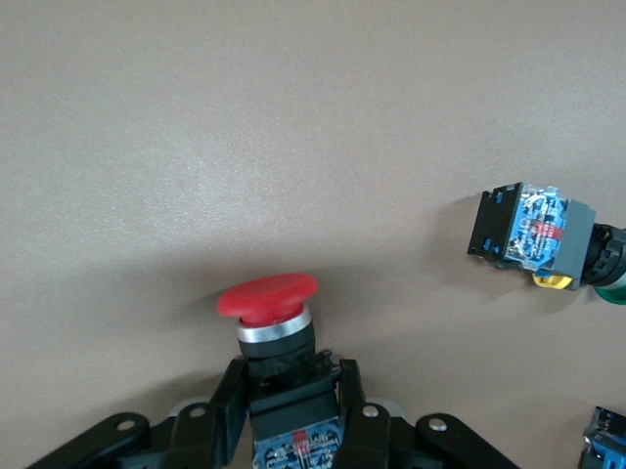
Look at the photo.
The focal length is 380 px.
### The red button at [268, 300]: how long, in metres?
0.036 m.

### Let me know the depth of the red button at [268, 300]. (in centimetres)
13.7 cm.

